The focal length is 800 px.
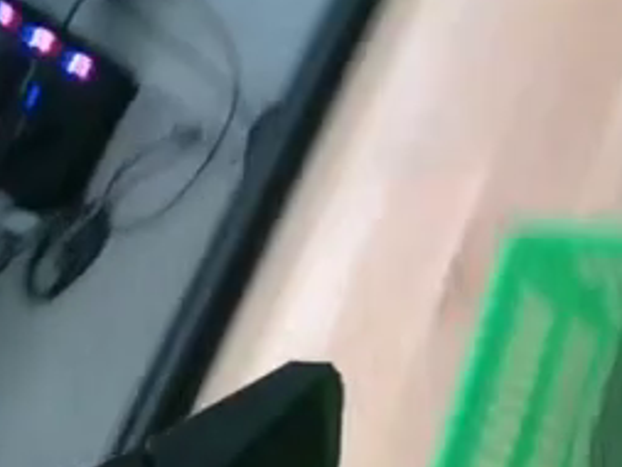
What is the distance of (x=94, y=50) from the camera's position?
8.465 feet

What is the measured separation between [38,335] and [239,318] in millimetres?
2024

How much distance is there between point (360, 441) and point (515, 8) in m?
0.20

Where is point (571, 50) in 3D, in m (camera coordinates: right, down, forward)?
(0.110, -0.079, 0.326)

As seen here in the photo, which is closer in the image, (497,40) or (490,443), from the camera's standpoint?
(490,443)

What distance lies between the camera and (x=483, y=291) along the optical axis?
11.88 inches

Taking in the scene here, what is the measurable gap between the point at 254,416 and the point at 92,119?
102.35 inches

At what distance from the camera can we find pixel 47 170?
251.2 centimetres

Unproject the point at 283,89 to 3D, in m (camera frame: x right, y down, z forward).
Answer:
(-0.012, -0.074, 0.424)

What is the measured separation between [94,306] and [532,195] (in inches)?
78.11

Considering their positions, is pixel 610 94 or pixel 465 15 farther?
pixel 465 15

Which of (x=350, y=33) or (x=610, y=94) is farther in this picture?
(x=350, y=33)

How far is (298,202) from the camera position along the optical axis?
40.1 centimetres

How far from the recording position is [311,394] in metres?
0.09

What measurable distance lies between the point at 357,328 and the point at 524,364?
11.5 cm

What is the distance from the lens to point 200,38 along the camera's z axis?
250.1 centimetres

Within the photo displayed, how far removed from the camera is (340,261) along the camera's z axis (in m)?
0.36

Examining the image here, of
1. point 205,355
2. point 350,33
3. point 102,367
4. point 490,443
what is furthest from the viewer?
point 102,367

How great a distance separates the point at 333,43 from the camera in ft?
1.39

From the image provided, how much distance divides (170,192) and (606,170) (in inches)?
78.35

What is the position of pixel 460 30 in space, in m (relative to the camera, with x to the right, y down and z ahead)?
(0.072, -0.098, 0.378)

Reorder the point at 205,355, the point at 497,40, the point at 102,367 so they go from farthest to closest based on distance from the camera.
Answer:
the point at 102,367 → the point at 205,355 → the point at 497,40

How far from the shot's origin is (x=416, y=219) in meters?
0.34
